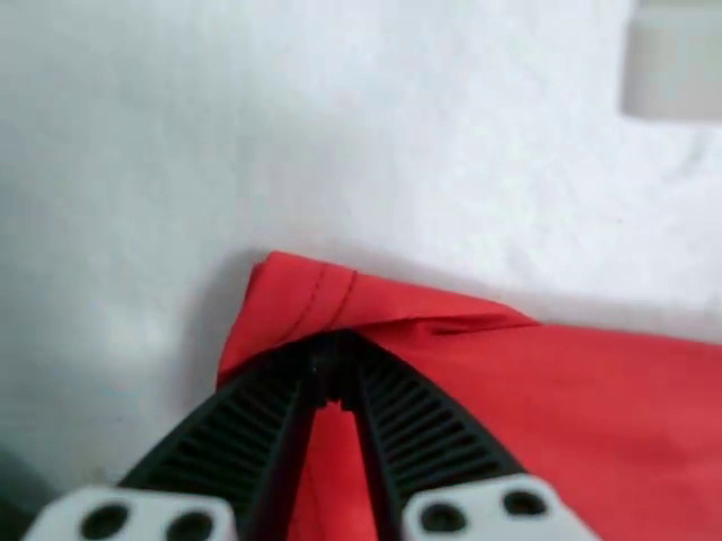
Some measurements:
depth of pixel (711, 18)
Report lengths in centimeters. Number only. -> 12.7
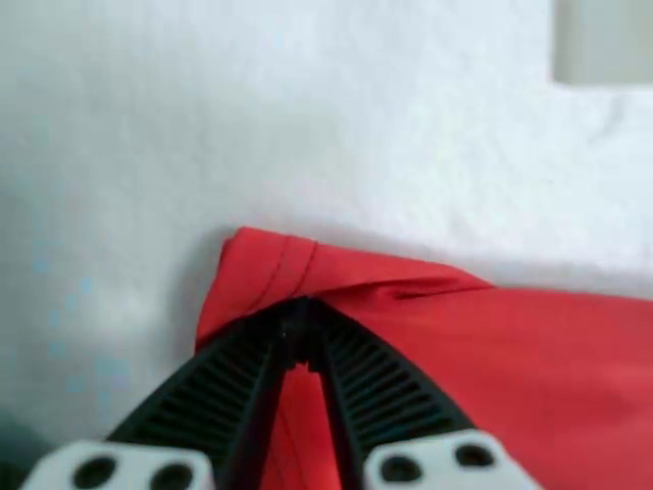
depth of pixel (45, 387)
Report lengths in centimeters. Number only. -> 16.2
